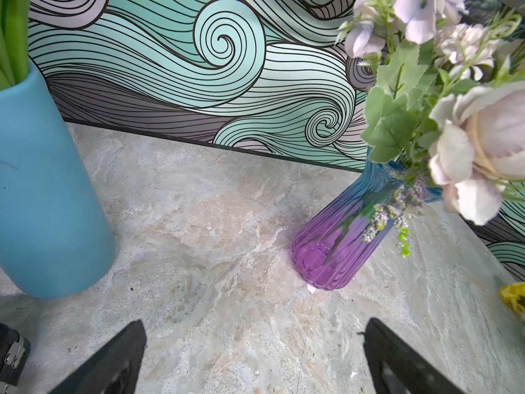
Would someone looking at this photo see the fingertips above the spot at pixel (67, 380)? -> yes
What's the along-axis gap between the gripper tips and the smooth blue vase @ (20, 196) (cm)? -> around 7.8 centimeters
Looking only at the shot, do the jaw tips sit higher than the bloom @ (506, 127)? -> no
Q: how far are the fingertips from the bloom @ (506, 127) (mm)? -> around 142 millimeters
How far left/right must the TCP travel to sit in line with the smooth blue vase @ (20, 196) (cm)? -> 16.5 centimeters left
